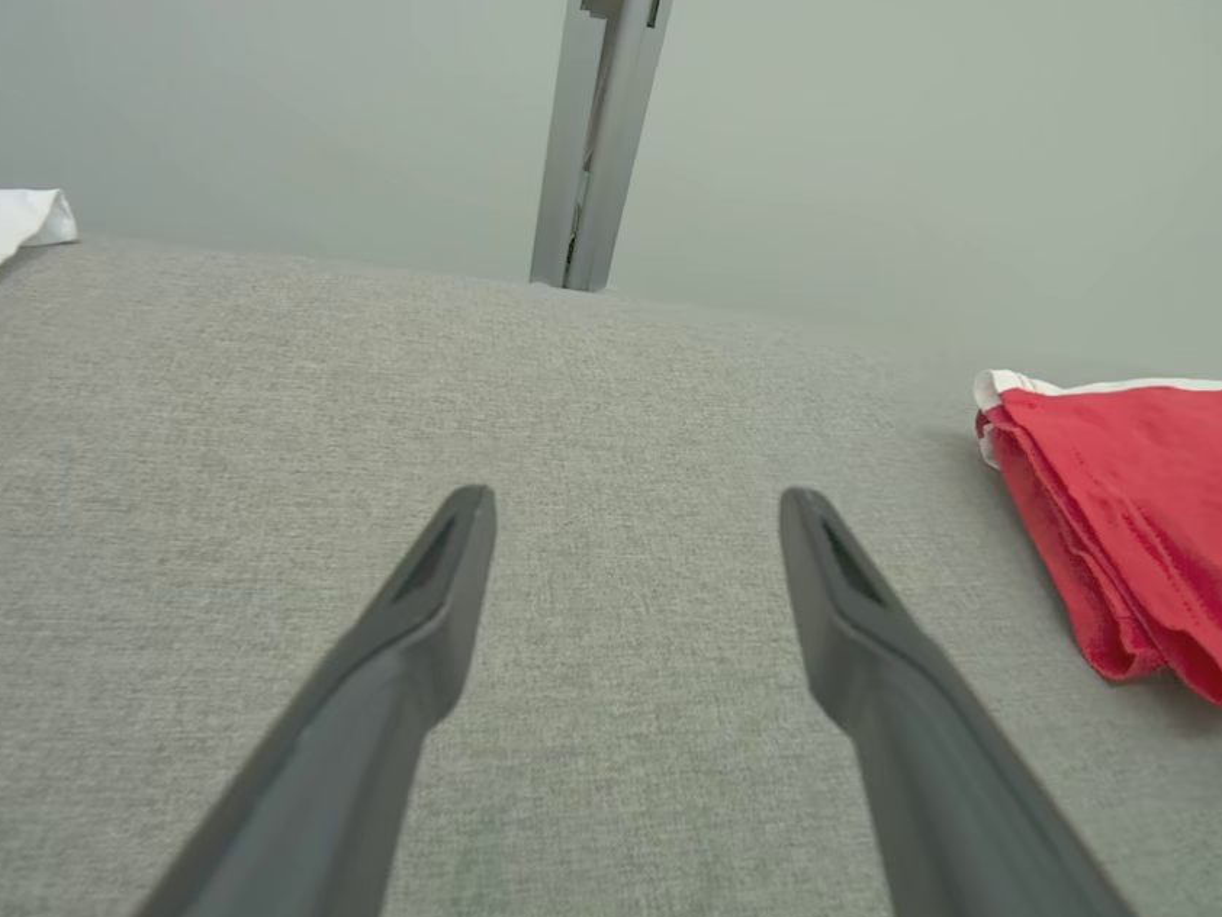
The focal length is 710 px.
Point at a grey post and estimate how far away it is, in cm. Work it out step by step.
Pixel: (603, 121)
Opposite edges: (551, 121), (640, 135)
Size in the image = √((640 - 551)² + (135 - 121)²) = 90 px
Physical size ≈ 7.7 cm
Depth = focal length · physical size / size in the image = 710 · 7.7 / 90 = 60.7 cm
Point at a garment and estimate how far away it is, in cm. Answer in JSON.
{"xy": [1214, 525], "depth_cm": 23.1}
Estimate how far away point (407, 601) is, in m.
0.082
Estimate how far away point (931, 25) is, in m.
0.591
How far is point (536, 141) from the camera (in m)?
0.593
